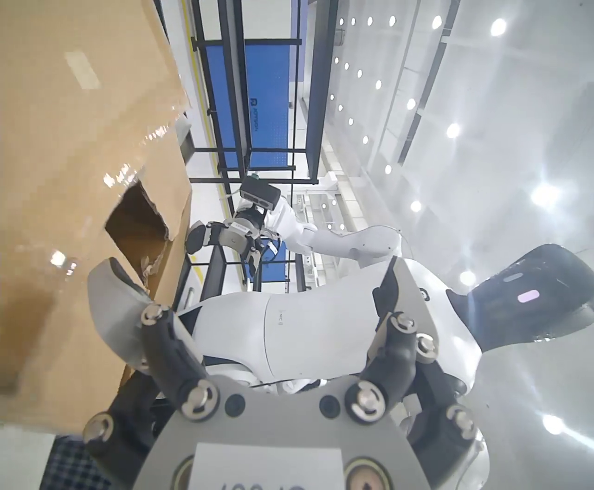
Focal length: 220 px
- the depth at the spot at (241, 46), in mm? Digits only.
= 925
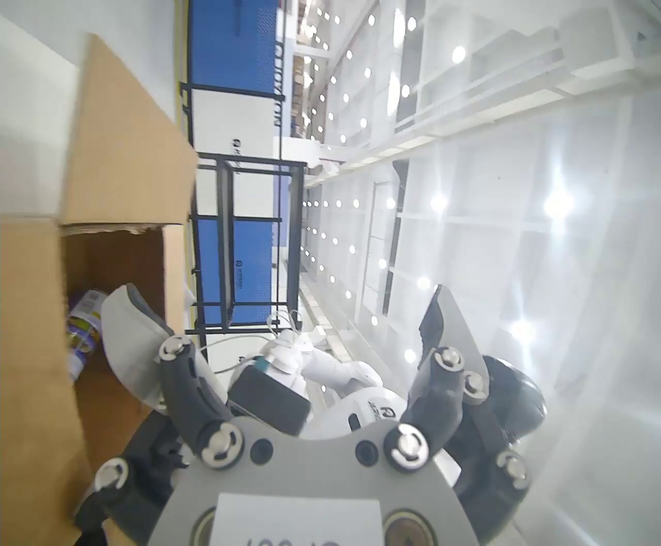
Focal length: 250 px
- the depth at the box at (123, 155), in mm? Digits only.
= 189
